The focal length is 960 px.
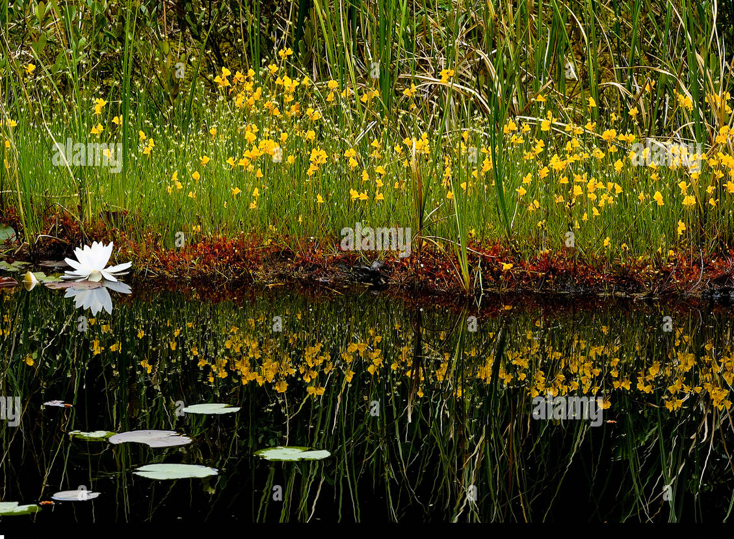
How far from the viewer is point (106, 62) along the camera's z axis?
7282mm

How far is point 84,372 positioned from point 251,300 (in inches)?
52.3

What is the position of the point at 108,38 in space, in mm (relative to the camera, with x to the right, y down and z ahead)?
(-1894, -1699, 7062)

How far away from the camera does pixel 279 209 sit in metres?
4.95

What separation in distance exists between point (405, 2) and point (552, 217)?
5.31 ft

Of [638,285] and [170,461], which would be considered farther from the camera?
[638,285]

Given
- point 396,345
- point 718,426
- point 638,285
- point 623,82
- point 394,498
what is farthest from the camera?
point 623,82

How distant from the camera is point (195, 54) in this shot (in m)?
7.49

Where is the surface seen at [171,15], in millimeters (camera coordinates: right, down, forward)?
(-1556, -2021, 7646)

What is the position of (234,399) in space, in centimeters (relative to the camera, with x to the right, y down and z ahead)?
(-38, 37, 272)

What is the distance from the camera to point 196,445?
233 centimetres

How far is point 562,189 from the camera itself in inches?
189

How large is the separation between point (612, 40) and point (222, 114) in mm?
2925

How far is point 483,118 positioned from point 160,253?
2152mm

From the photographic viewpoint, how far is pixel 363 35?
6.77m

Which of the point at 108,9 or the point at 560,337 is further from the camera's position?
the point at 108,9

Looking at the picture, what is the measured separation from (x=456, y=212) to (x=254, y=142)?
1545mm

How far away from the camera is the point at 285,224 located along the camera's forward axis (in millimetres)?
4922

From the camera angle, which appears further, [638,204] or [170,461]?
[638,204]

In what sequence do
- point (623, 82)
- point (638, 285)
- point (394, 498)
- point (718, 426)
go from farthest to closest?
point (623, 82) → point (638, 285) → point (718, 426) → point (394, 498)

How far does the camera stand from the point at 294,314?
3927mm

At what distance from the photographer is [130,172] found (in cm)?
520

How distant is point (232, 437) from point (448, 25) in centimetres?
425
